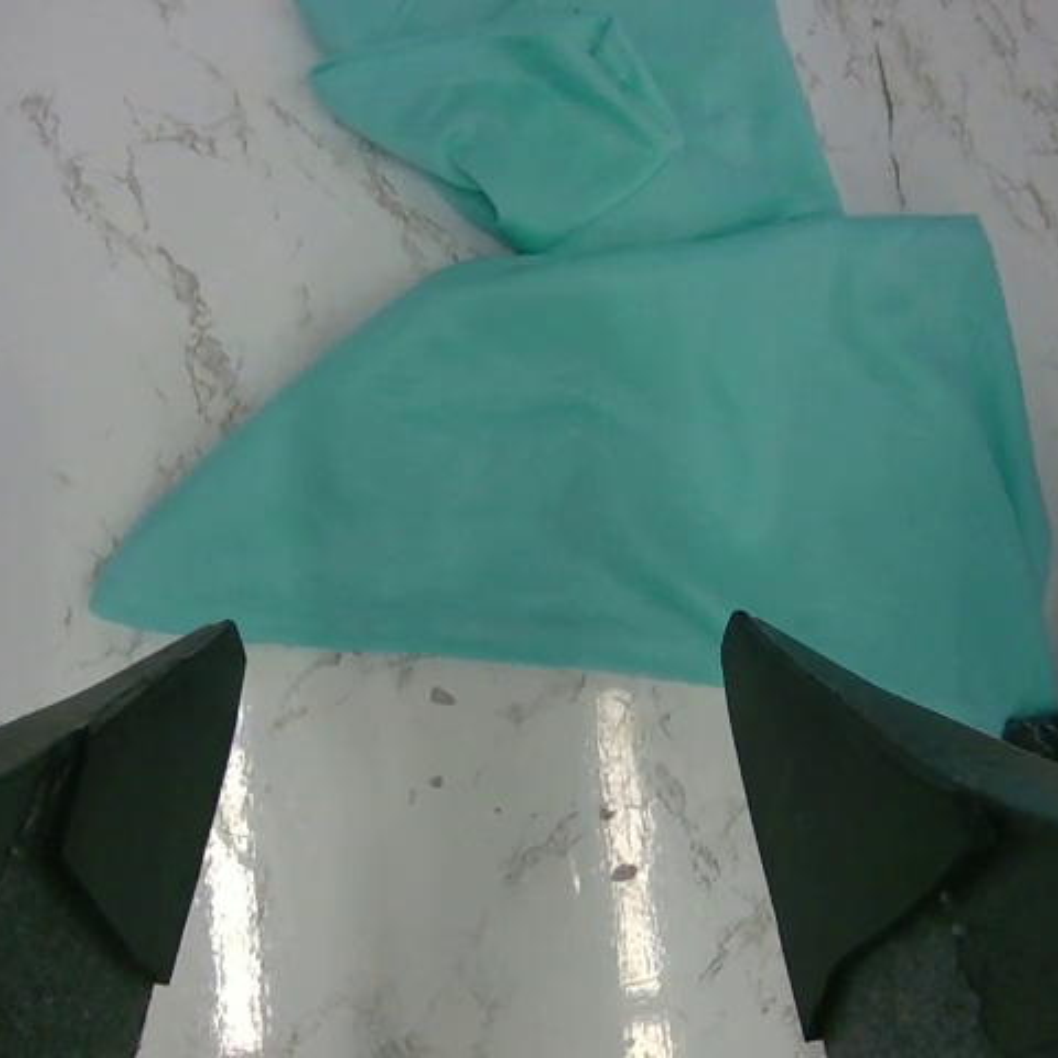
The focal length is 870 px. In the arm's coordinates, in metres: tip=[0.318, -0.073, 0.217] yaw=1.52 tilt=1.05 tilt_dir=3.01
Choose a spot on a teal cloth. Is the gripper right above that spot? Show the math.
Teal cloth: at (571, 457)
Spot straight below the gripper: (411, 663)
Offset right in the picture ≈ 0.065 m
Offset up in the picture ≈ 0.085 m
Picture right, in the arm's axes = (cos(yaw), sin(yaw)) = (cos(1.52), sin(1.52)) = (0.051, 0.999)
Picture up, in the arm's axes = (-sin(yaw), cos(yaw)) = (-0.999, 0.051)
Move = offset right * picture right + offset up * picture up = 0.065 * (0.051, 0.999) + 0.085 * (-0.999, 0.051) = (-0.082, 0.069) m
New position = tip + move = (0.318, -0.073) + (-0.082, 0.069) = (0.236, -0.004) m
Distance to move = sqrt((-0.082)^2 + 0.069^2) = 0.107 m
Lined up (within 0.02 m)? 0.107 >= 0.02, so no
